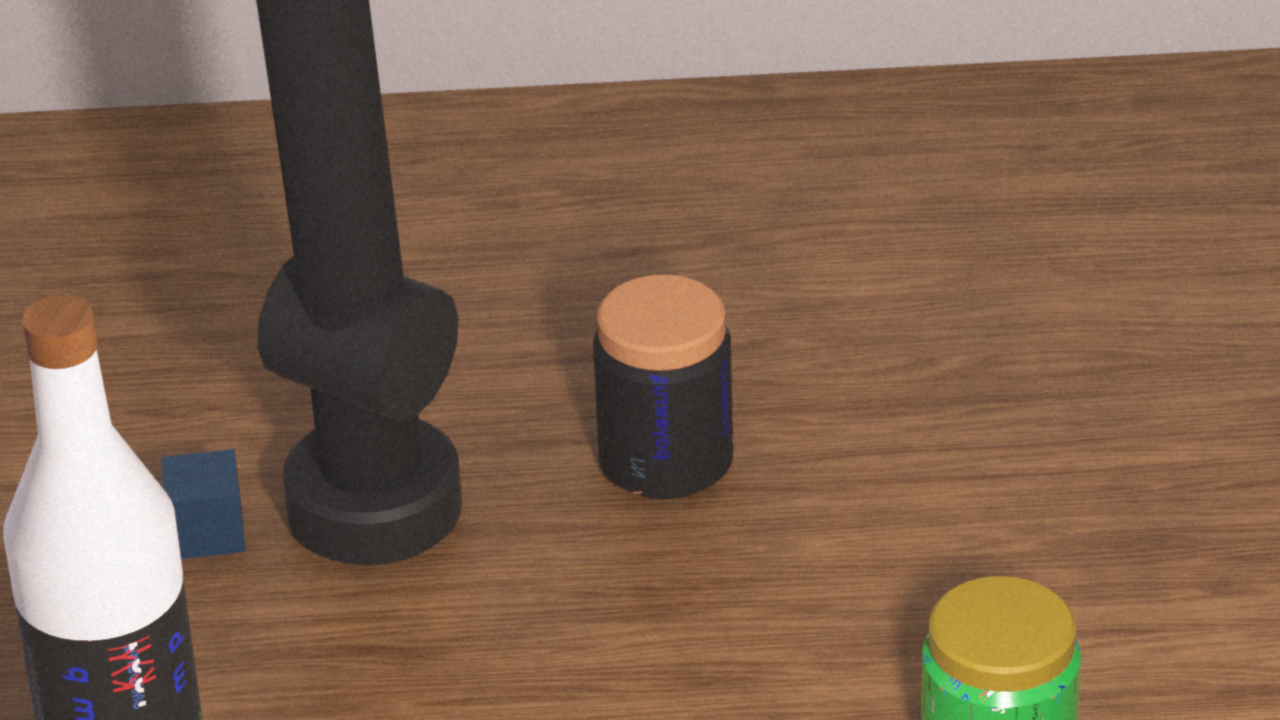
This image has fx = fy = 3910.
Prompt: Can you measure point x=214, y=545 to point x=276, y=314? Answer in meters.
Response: About 0.14 metres

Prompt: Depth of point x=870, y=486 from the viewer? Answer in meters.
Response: About 2.03 metres

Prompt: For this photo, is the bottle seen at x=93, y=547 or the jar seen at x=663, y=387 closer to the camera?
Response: The bottle

